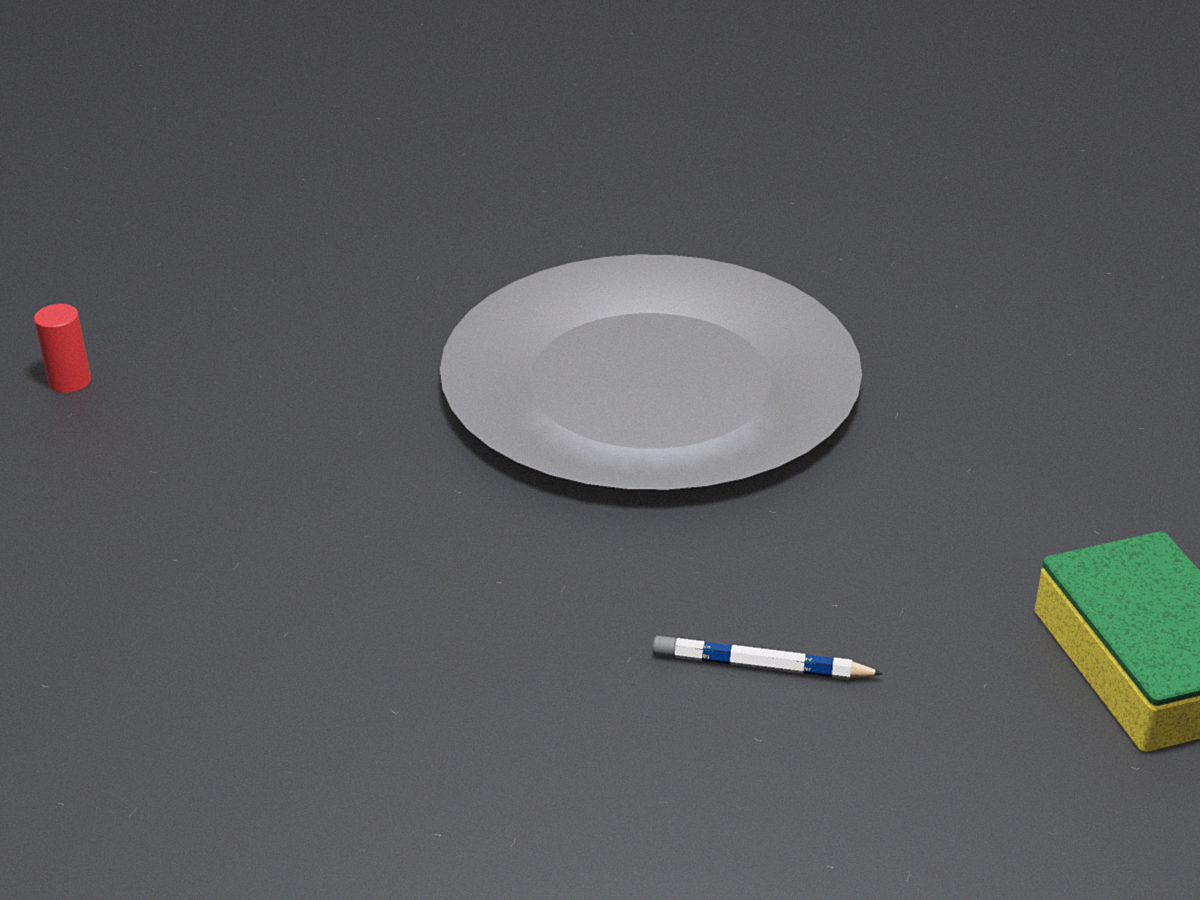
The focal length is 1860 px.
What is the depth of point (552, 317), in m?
1.227
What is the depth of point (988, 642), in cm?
98.1
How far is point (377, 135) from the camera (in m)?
1.459
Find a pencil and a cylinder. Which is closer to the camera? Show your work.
Pencil: at (760, 658), depth ≈ 96.1 cm
Cylinder: at (62, 348), depth ≈ 115.5 cm
Depths: 96.1 < 115.5
Closer to the camera: pencil
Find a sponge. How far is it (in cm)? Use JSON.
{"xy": [1131, 631], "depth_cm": 93.1}
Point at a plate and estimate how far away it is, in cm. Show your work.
Position in the image: (650, 371)
Endpoints: (440, 372), (861, 372)
Apparent span = 861 − 440 = 421 px
Physical span ≈ 26.3 cm
Depth = focal length × physical span ÷ apparent span = 1860 × 26.3 ÷ 421 = 116.2 cm
